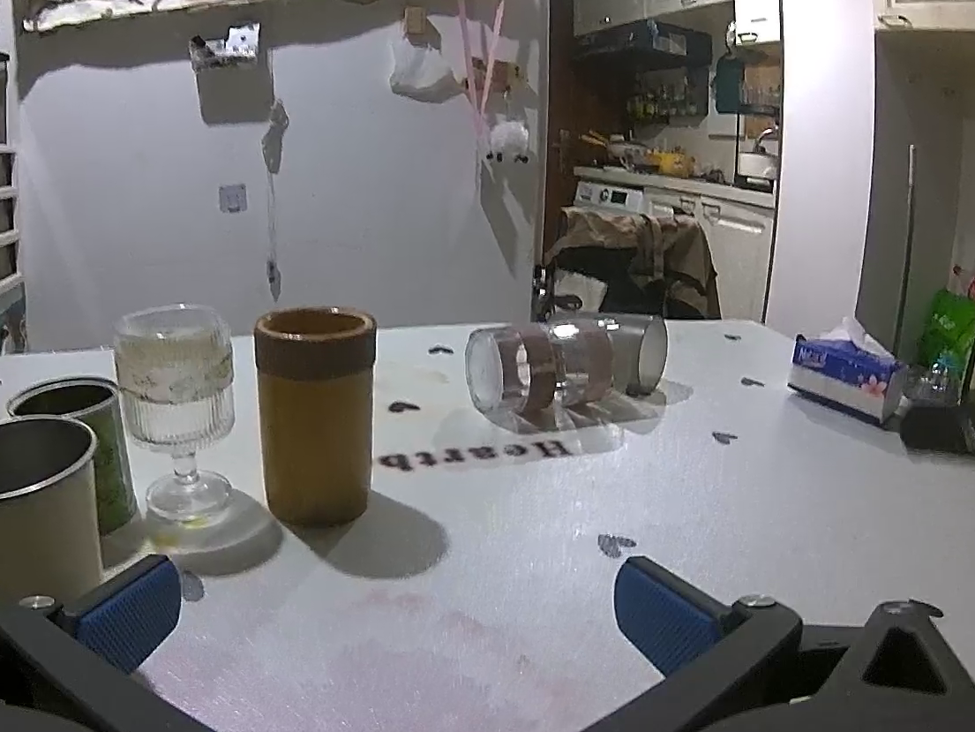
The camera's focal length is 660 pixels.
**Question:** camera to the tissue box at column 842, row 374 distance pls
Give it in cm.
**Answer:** Roughly 55.5 cm.

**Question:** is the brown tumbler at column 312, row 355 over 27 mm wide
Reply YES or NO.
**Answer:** YES.

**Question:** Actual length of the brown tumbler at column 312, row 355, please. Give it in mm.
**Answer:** Roughly 136 mm.

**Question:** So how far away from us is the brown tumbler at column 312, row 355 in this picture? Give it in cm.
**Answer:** Roughly 35.8 cm.

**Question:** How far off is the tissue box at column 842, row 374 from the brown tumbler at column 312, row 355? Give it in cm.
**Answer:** Roughly 53.1 cm.

